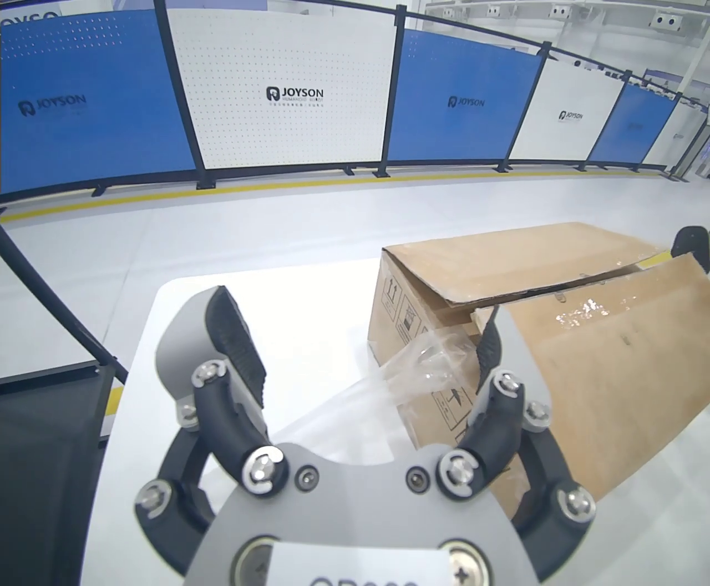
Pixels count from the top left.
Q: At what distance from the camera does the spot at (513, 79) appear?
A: 7.0 ft
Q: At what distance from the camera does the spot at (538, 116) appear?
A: 8.0 ft
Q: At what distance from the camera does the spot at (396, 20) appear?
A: 5.5 ft
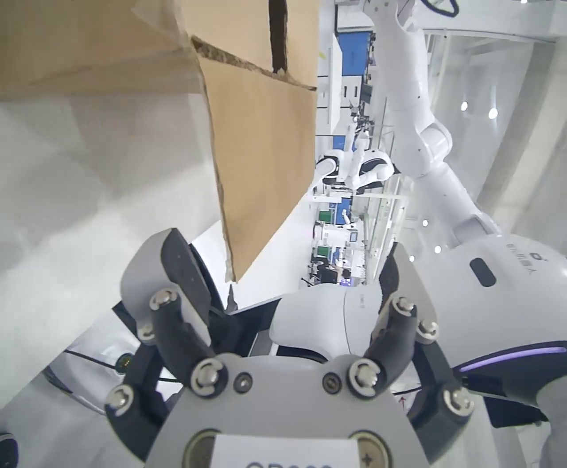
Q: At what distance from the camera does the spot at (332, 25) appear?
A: 13.8 ft
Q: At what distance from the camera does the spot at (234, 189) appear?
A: 0.4 ft
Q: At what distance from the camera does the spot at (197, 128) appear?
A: 1.0 ft
